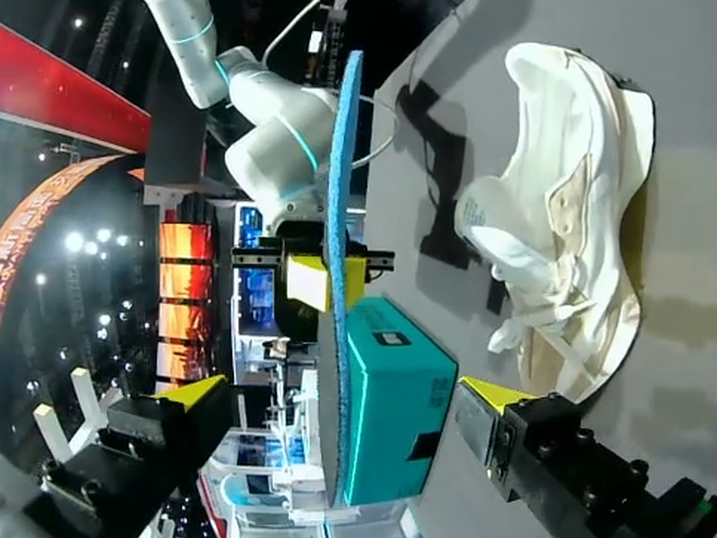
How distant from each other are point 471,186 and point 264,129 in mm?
299

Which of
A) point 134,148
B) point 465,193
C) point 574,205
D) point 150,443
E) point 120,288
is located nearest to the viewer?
point 150,443

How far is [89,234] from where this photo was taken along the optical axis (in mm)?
3879

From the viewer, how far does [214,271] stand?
6.000 metres

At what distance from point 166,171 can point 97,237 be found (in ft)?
12.686

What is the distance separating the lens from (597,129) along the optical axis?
131mm

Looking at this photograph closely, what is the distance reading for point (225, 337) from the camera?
612.7 cm

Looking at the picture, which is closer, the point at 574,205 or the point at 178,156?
the point at 574,205

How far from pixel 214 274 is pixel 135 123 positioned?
134.76 inches

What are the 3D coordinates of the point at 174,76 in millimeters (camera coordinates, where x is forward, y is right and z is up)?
(1767, -1415, 1485)

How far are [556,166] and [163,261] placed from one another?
691.5cm

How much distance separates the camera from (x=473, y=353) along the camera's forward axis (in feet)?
1.309

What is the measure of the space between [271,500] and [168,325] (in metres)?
4.122

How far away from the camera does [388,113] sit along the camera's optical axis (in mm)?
777

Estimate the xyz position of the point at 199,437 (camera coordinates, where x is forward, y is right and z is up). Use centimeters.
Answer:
(7.0, -4.4, -4.7)

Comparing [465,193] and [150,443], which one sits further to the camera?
[465,193]

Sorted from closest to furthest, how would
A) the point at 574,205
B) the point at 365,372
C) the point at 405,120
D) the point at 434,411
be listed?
the point at 574,205, the point at 365,372, the point at 434,411, the point at 405,120

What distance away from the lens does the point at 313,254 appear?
24.6cm

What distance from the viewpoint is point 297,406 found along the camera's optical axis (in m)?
4.851

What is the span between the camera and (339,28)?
204.6 centimetres

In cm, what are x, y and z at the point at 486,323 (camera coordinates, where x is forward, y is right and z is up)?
(37.5, 16.4, -7.0)

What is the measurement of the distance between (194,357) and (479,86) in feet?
23.115

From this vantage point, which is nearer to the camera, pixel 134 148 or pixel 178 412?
pixel 178 412
